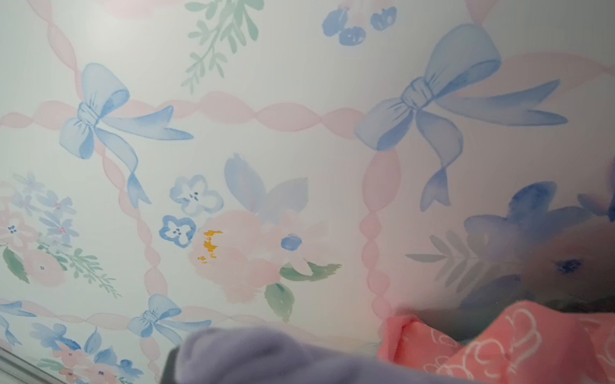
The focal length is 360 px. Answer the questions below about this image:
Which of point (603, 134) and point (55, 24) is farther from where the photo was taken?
point (603, 134)

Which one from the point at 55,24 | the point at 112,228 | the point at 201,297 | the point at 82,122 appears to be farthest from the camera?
the point at 201,297

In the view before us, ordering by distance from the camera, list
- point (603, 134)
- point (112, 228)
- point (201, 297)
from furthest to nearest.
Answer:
point (201, 297) > point (112, 228) > point (603, 134)

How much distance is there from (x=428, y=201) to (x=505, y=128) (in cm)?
10.8

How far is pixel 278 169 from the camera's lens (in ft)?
1.532

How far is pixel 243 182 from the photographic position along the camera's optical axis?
1.560 feet

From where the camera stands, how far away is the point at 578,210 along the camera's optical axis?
1.697ft

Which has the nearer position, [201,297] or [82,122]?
[82,122]

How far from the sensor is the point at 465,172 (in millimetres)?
481

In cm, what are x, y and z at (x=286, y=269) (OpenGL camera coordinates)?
(-3.8, -11.0, -57.4)

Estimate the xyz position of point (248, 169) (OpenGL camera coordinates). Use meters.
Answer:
(-0.078, 0.027, -0.465)

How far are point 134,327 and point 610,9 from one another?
0.751m

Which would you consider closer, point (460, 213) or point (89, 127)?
point (89, 127)

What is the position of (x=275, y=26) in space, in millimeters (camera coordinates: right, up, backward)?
(-34, 157, -362)

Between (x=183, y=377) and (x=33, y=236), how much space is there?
2.025 feet

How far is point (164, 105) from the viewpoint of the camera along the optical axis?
1.322ft

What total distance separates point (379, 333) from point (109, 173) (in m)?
0.485

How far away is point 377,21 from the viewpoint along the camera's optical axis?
1.214 feet

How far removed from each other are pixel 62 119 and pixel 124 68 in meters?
0.121

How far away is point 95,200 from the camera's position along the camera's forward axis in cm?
48.4

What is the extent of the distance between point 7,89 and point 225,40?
0.294m

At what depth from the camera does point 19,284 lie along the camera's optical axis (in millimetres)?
585

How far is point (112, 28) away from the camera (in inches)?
13.59
